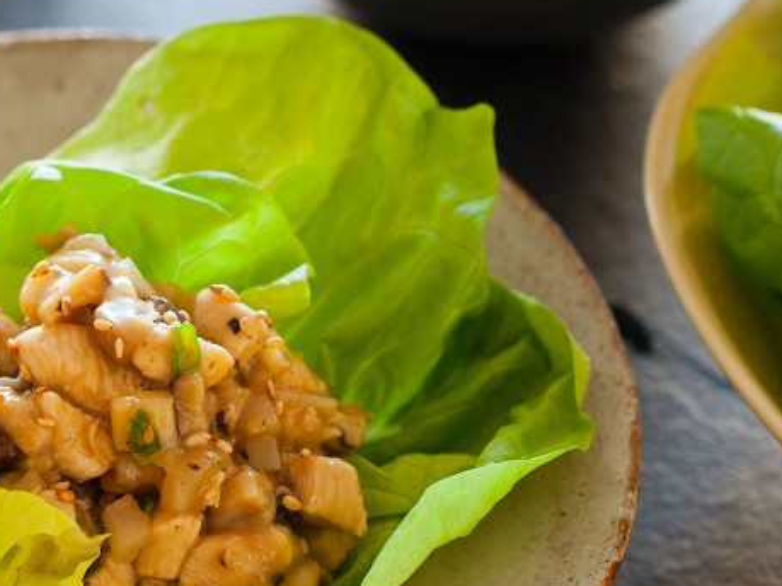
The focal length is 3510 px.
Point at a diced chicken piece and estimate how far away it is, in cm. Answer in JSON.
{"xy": [75, 367], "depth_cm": 55.5}
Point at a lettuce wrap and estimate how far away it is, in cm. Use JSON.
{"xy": [186, 206], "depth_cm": 59.4}
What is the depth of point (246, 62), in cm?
62.2
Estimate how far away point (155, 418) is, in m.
0.556
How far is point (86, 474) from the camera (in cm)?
55.6
